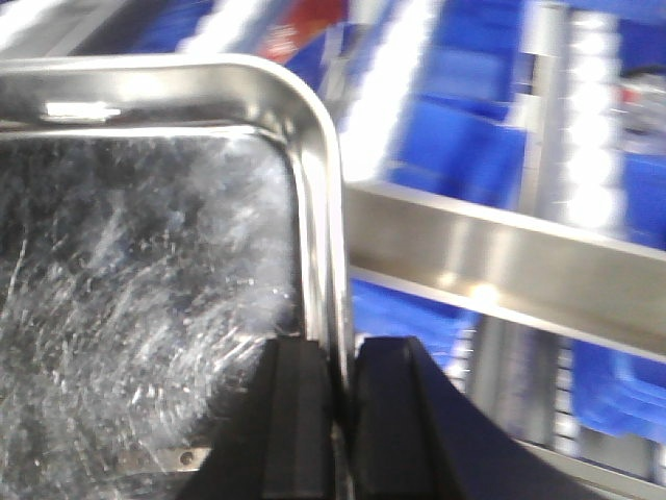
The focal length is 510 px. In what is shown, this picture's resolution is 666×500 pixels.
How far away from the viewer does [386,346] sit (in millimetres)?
110

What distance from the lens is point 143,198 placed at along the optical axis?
0.497 ft

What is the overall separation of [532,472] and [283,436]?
0.036m

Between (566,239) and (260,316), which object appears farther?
(566,239)

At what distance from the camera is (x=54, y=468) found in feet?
0.444

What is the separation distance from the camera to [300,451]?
7.7cm

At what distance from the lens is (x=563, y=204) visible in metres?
0.307

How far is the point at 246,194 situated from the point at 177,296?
35 millimetres

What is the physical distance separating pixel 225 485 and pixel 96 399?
0.087 m

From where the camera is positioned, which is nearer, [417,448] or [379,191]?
[417,448]

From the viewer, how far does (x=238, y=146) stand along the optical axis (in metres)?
0.154

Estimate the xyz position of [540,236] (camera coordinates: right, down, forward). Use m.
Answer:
(0.108, 0.001, 0.270)

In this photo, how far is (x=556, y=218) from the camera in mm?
303

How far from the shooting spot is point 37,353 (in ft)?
0.476

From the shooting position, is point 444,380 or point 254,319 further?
point 254,319

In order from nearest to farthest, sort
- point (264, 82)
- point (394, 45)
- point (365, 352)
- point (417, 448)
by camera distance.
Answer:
point (417, 448)
point (365, 352)
point (264, 82)
point (394, 45)

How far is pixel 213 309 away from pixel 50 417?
5.0cm

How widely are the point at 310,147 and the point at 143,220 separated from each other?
5.3cm

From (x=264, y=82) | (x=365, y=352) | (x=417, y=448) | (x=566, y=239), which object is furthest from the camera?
(x=566, y=239)

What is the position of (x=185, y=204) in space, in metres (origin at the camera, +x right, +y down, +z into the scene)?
(-0.043, -0.009, 0.151)

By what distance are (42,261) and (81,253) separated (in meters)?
0.012

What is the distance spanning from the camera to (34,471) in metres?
0.135

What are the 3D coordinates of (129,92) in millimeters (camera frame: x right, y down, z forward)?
(-59, -41, 152)
